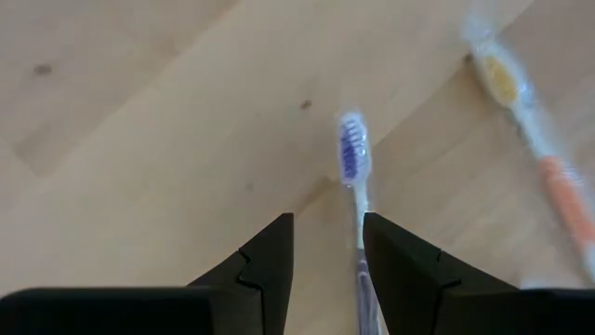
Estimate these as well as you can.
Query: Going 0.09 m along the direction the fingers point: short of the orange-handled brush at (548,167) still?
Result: No
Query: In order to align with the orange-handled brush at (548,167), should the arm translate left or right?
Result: Right, judging by the image.
